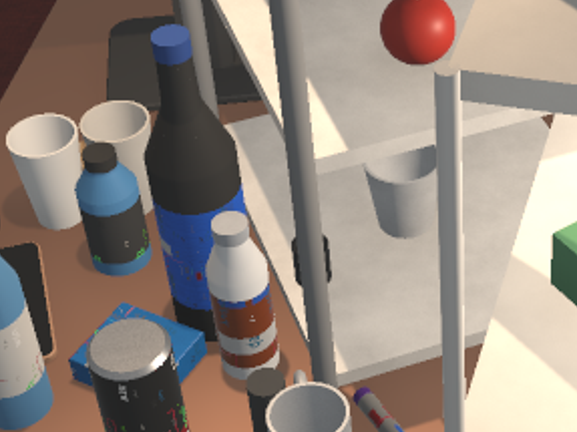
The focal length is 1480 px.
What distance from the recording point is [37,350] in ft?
4.102

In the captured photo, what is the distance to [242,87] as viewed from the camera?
1599 mm

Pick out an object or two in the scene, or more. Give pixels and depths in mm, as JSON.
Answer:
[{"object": "bottle", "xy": [111, 213], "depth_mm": 1357}, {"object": "marker", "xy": [387, 424], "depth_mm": 1216}, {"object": "cup", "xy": [405, 199], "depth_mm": 1346}]

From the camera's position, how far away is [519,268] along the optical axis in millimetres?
961

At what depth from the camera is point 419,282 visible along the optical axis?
134.1 centimetres

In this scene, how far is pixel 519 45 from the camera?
69.7 centimetres
